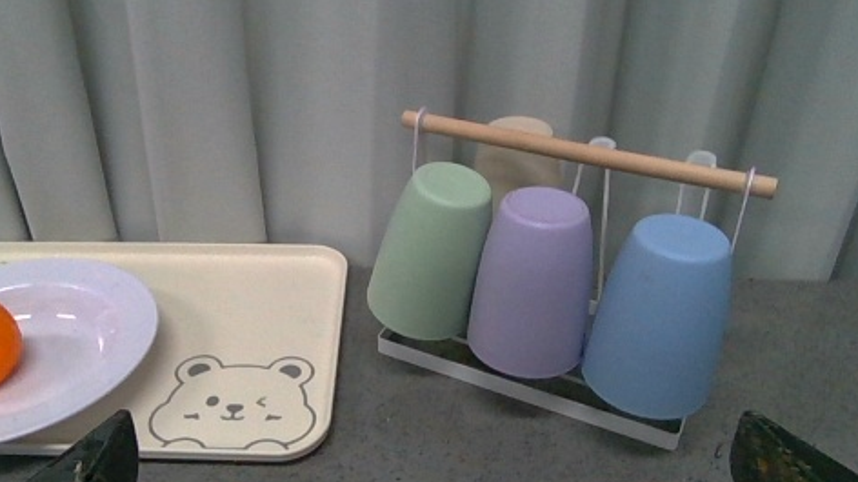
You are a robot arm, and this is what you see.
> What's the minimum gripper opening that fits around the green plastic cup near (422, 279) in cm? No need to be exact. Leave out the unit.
6
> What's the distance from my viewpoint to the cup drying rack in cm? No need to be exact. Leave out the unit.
51
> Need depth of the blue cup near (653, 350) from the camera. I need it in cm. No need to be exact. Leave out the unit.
41
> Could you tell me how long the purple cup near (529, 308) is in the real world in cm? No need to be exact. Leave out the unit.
12
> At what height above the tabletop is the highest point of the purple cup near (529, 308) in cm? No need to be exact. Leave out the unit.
16
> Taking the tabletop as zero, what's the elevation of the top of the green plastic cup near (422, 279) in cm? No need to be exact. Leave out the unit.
16
